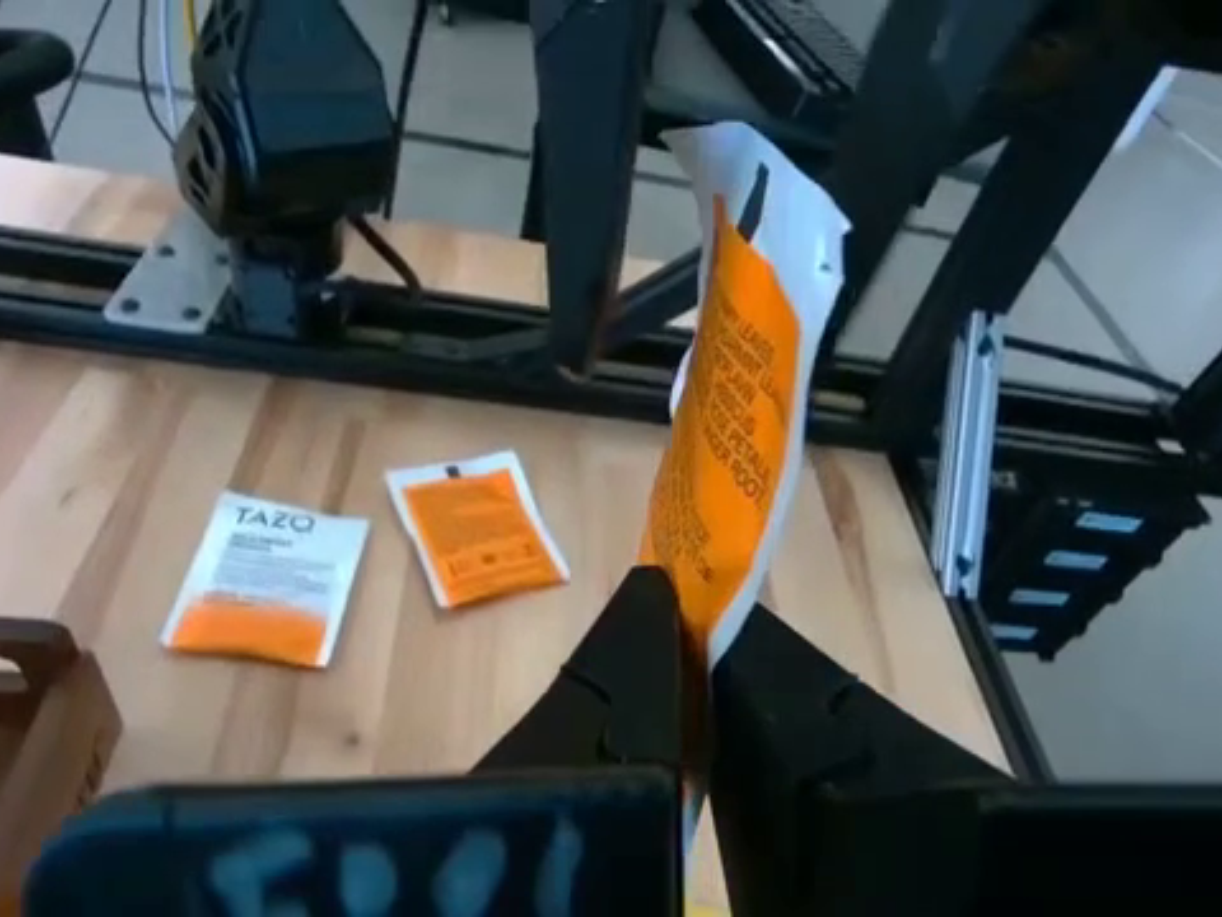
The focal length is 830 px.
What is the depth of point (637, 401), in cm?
47.6
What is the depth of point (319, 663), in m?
0.329
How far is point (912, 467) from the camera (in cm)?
50.6
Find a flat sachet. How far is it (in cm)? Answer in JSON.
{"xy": [268, 574], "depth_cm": 35.2}
